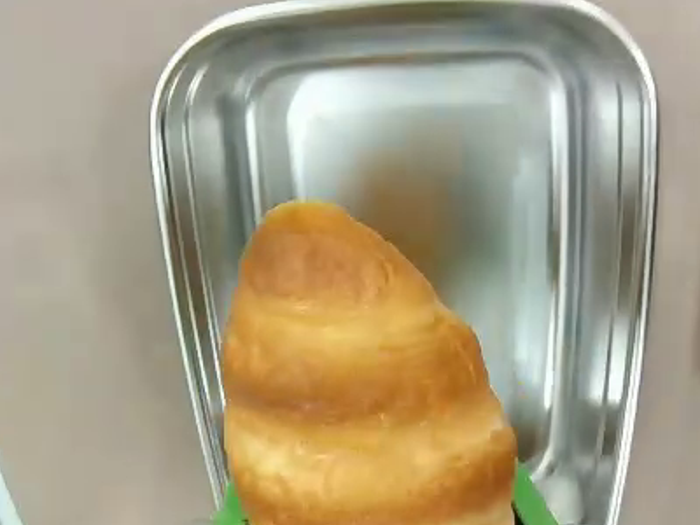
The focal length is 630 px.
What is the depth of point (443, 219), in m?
0.208
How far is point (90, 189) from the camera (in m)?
0.215
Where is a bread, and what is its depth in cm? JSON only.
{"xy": [368, 434], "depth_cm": 9.7}
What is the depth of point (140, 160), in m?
0.210
